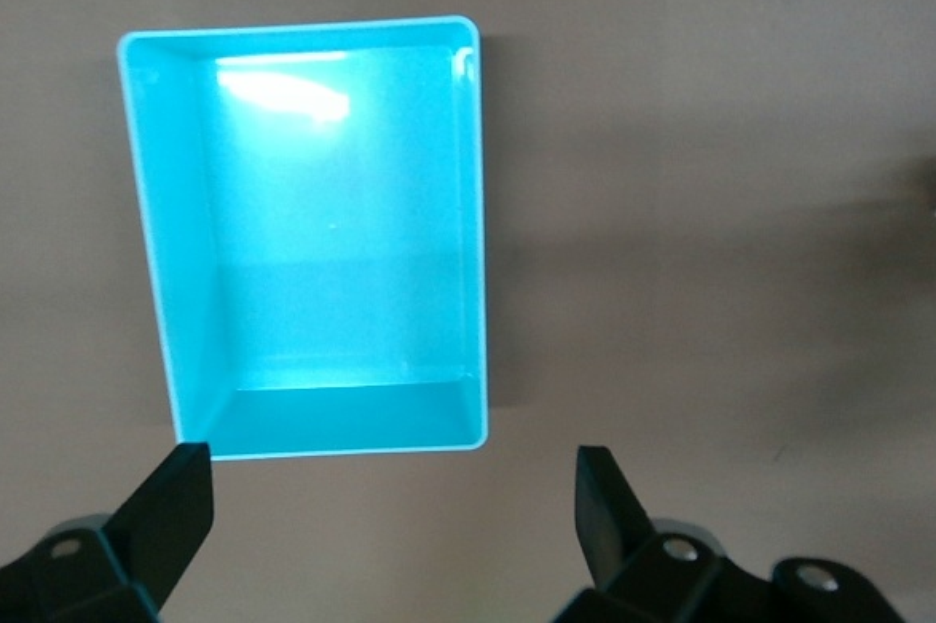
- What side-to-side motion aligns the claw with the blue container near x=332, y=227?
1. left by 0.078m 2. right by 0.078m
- 1. left by 0.078m
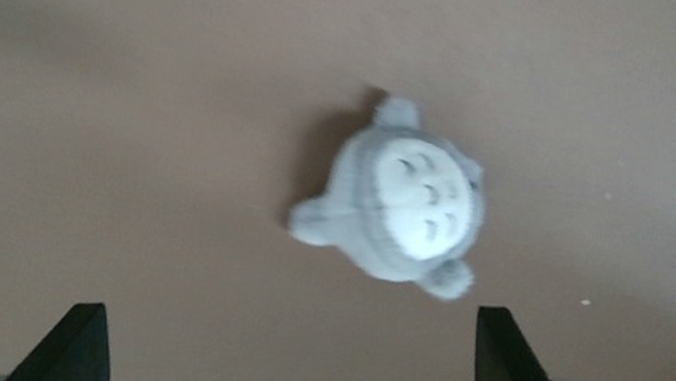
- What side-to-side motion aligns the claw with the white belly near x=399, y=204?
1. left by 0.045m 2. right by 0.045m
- 2. right by 0.045m
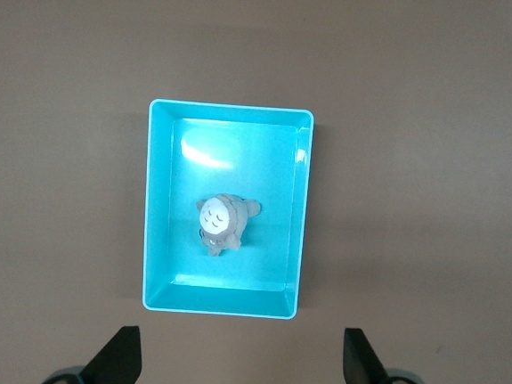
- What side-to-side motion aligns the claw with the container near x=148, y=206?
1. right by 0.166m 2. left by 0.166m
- 2. left by 0.166m
